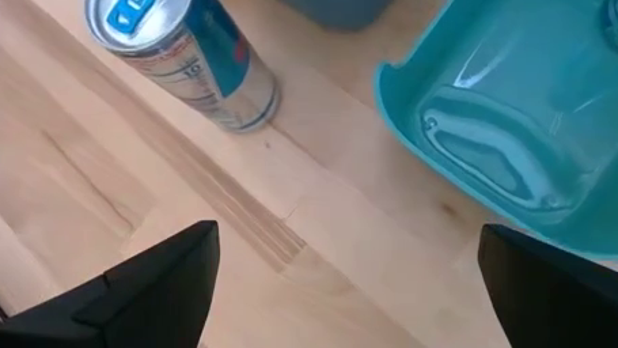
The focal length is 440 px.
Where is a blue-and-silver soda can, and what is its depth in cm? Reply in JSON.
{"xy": [159, 19], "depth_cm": 18.2}
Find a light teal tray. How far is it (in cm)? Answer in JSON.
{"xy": [584, 136], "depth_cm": 26.0}
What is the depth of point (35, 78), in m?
0.35
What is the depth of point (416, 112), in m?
0.28
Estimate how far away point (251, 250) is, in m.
0.29
